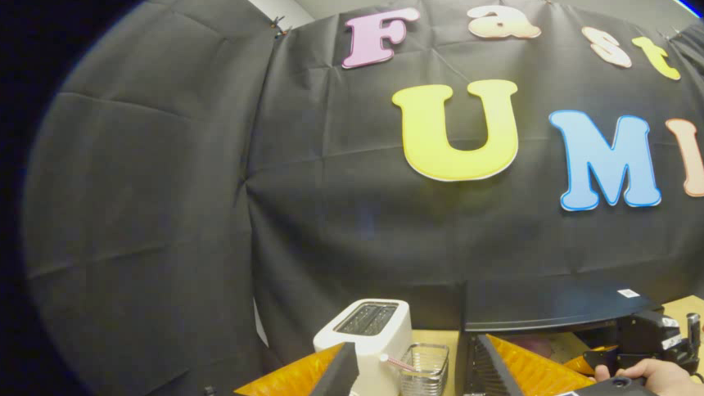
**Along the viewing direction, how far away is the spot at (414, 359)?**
Roughly 41.0 cm

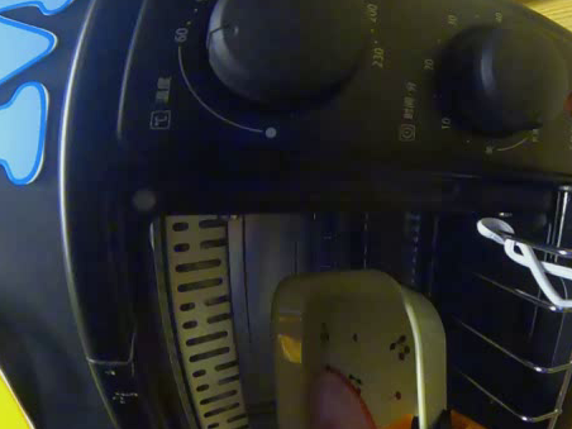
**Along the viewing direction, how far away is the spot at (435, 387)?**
Roughly 11.7 cm

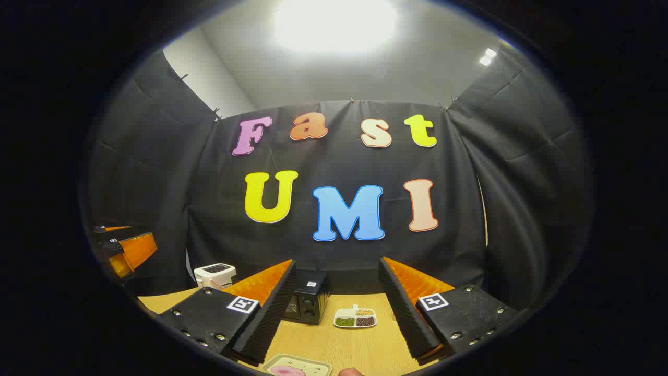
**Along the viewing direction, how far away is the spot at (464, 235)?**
Roughly 71.1 cm

